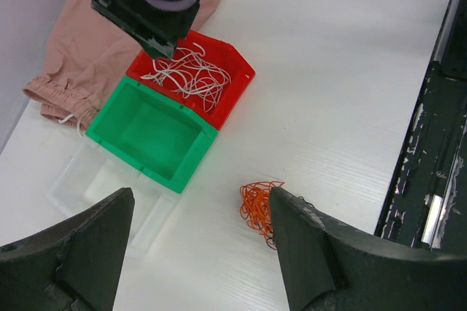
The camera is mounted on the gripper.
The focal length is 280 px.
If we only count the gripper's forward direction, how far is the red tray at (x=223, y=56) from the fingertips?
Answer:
About 0.350 meters.
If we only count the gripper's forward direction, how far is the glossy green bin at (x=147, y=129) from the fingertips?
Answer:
About 0.292 meters.
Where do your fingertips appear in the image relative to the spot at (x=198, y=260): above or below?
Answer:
Above.
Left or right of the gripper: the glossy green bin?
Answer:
Left.
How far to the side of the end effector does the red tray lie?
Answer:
0.037 meters right.
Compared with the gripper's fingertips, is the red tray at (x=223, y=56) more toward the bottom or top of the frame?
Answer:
Top.
